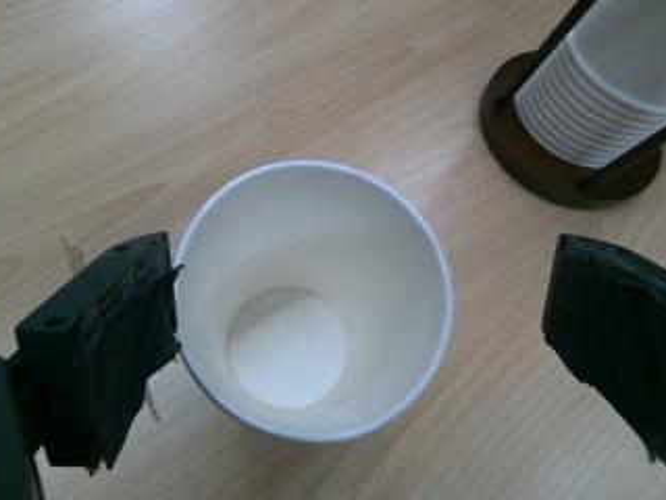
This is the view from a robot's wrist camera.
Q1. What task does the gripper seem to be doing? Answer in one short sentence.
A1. It seems to be about to grasp a paper cup, or to have just let go of it.

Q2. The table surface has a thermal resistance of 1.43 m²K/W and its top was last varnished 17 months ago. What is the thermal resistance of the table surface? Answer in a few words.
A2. 1.43 m²K/W

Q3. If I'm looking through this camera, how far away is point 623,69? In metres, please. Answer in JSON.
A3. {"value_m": 0.205}

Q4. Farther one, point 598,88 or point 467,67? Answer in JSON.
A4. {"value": "point 467,67"}

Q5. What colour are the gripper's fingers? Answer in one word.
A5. Black

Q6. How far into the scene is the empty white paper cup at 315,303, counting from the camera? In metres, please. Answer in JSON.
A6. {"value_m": 0.206}

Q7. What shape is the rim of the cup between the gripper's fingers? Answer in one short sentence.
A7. The rim is round.

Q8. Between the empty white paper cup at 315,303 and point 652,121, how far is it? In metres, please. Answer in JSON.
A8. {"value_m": 0.180}

